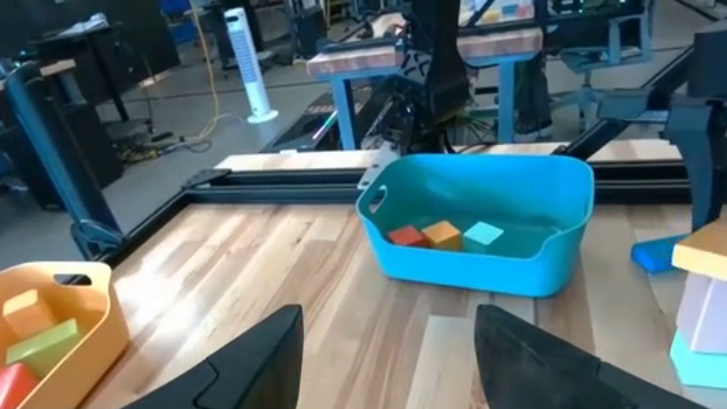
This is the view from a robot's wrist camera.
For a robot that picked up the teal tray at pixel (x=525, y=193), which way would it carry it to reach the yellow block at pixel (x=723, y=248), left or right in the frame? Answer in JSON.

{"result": "right"}

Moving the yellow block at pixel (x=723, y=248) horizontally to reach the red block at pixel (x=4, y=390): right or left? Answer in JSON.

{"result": "left"}

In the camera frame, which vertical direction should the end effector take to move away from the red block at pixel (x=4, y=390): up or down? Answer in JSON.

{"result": "up"}

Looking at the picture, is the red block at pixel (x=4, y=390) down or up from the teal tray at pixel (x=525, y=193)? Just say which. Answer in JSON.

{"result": "down"}

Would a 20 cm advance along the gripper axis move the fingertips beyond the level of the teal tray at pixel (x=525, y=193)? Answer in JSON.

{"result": false}

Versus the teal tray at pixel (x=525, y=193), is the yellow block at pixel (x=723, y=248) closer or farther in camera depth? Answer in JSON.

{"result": "closer"}

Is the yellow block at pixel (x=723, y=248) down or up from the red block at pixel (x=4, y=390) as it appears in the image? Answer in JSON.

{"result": "up"}

